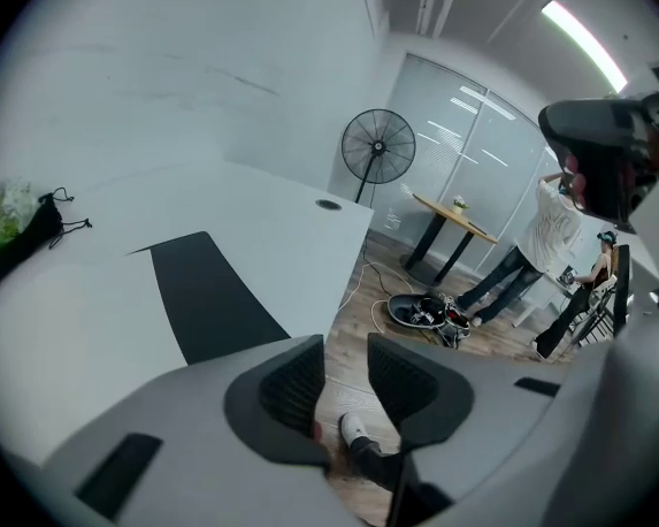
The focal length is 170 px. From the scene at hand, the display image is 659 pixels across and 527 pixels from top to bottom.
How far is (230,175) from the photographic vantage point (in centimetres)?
42.1

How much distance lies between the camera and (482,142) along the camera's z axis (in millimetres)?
1366

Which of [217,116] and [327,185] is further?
[327,185]

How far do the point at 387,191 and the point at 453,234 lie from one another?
1.109 metres

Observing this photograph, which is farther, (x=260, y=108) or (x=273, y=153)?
(x=273, y=153)

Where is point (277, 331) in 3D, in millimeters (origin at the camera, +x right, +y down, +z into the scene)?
(-44, 58, 142)

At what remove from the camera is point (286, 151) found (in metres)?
0.895

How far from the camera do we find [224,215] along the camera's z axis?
0.257m

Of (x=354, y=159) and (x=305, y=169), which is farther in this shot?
(x=354, y=159)

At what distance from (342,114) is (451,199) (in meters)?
1.699

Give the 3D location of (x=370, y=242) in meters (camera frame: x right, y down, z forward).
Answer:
(0.516, -0.265, 2.113)

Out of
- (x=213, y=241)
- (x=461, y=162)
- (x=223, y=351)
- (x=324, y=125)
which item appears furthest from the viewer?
(x=461, y=162)

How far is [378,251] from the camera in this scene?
6.549 ft

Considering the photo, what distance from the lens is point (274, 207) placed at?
0.328 meters

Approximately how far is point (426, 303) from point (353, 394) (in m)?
0.844

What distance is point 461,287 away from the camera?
185.5cm

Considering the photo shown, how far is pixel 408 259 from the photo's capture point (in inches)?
78.92

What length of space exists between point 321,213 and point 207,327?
300mm

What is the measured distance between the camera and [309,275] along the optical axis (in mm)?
210

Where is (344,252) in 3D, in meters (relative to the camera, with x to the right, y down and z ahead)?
(0.023, -0.017, 0.270)

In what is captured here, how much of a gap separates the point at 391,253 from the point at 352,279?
85.2cm

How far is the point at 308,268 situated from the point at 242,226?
12.7 centimetres

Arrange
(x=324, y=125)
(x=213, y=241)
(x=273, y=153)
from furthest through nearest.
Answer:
(x=324, y=125), (x=273, y=153), (x=213, y=241)
